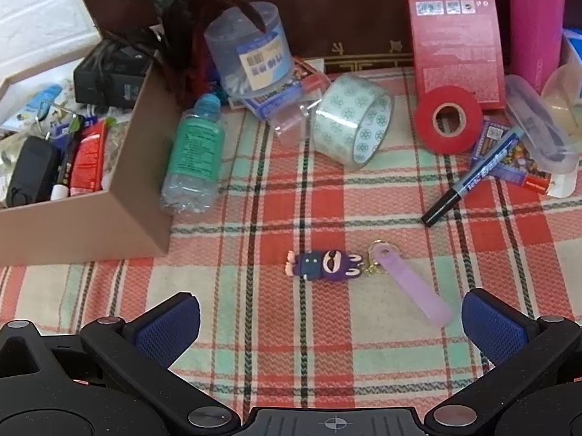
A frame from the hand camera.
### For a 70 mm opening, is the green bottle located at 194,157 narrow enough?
yes

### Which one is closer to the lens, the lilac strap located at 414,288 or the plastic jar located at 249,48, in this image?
the lilac strap

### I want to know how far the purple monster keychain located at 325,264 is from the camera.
363 mm

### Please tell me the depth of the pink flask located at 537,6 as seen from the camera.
370 mm

